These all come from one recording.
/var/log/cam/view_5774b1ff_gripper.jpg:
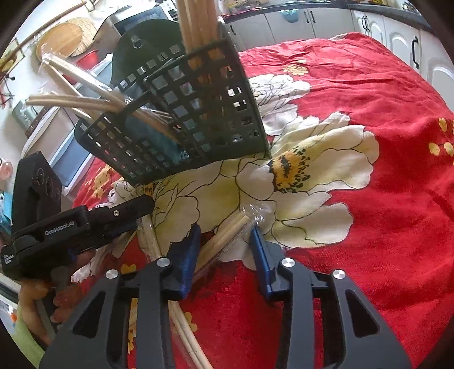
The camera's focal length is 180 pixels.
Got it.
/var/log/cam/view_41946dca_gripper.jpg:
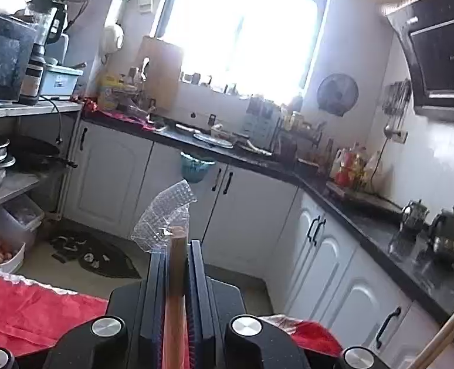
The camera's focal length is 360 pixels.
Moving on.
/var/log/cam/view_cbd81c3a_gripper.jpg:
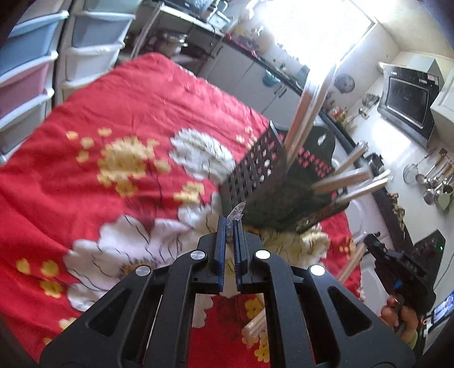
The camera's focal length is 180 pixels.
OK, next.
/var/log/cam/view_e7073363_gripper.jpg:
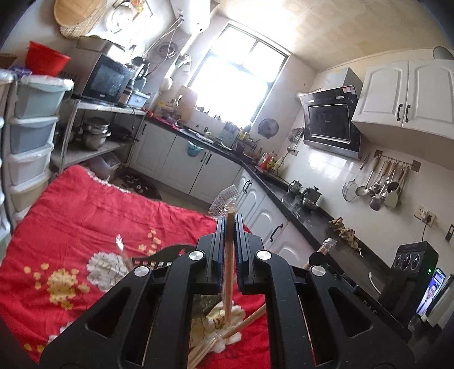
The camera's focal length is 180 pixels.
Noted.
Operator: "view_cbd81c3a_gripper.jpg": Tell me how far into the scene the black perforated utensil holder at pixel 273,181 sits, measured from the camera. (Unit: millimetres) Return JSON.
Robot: {"estimate_mm": 165}
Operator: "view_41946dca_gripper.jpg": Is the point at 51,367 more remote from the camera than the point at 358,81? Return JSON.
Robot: {"estimate": false}
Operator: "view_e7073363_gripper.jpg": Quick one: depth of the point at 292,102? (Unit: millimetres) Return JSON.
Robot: {"estimate_mm": 2368}
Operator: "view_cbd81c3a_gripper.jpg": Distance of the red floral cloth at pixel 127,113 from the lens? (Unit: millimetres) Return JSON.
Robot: {"estimate_mm": 227}
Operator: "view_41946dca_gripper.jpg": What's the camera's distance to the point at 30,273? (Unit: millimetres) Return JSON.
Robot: {"estimate_mm": 1435}
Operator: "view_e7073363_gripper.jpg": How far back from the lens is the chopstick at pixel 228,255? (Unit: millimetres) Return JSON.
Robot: {"estimate_mm": 118}
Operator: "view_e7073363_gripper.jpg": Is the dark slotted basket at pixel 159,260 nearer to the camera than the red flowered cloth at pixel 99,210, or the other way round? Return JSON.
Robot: {"estimate": "dark slotted basket"}
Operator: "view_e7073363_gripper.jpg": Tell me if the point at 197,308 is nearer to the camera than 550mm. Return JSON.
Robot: {"estimate": true}
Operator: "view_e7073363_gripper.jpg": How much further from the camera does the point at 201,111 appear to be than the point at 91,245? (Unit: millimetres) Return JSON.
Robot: {"estimate_mm": 2003}
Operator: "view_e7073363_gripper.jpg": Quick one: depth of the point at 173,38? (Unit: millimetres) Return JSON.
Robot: {"estimate_mm": 1567}
